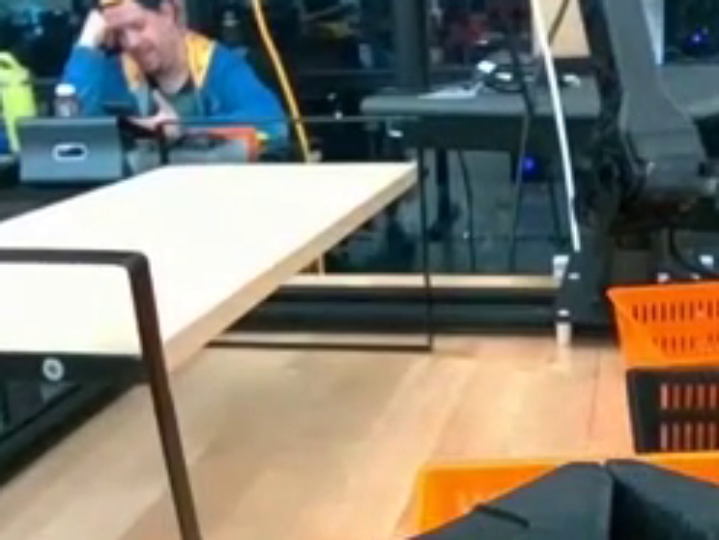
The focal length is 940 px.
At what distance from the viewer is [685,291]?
0.690 m

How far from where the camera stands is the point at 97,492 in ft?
1.905

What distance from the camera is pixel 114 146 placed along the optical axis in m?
2.006

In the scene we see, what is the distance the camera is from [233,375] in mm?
756

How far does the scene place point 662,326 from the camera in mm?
679

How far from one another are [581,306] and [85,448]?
0.389 meters

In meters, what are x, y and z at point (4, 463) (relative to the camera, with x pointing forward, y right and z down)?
(0.616, -0.216, 0.121)

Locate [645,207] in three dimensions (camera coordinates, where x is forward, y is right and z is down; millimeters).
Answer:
(692, 216, -48)

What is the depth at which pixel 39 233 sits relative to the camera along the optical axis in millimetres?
551

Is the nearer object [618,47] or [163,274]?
[163,274]

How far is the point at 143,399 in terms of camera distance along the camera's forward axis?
28.75 inches

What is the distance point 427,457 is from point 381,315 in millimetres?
265

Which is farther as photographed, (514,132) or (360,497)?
(514,132)

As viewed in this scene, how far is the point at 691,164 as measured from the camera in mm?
675

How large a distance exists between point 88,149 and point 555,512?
2.032 meters

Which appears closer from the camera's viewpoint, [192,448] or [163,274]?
[163,274]

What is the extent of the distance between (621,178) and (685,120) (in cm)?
6.4
